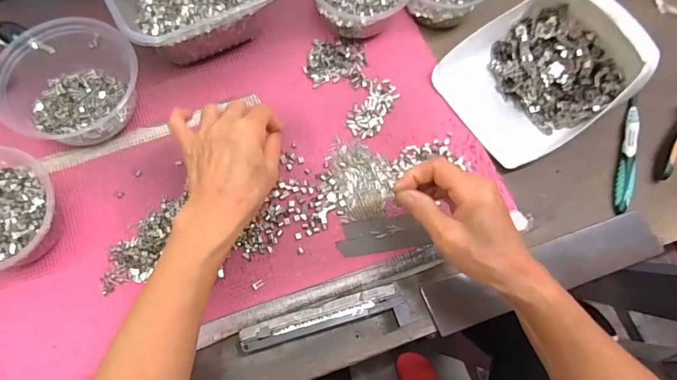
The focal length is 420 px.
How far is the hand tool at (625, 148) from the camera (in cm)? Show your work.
Opposite edges: (635, 97), (619, 214)
Physical span parallel to the image plane ≈ 12.9 cm
Span in the image = sqrt((635 - 619)^2 + (214 - 97)^2) = 118 px
Distance from the camera = focal length * physical span / span in the image = 420 * 12.9 / 118 = 45.9 cm
